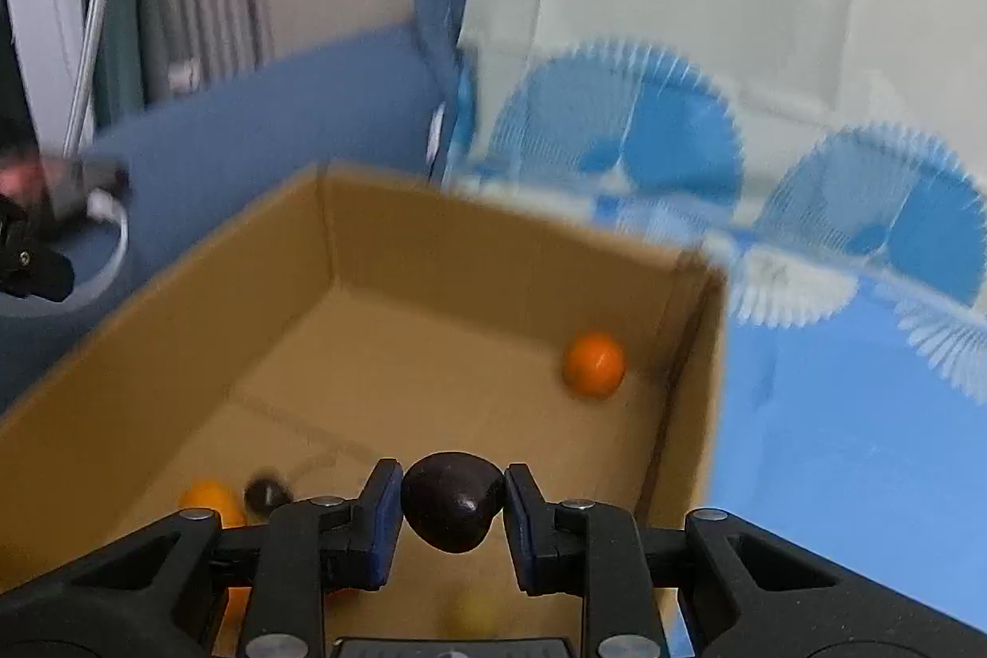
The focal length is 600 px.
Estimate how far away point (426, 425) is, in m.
0.359
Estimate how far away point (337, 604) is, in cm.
26.8
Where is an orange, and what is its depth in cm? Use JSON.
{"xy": [593, 364], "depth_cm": 36.0}
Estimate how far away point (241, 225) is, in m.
0.347
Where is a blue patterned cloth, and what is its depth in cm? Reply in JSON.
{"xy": [901, 480], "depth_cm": 33.6}
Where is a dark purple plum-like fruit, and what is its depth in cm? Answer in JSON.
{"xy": [453, 508], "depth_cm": 12.4}
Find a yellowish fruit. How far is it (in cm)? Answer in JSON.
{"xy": [473, 614], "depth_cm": 26.6}
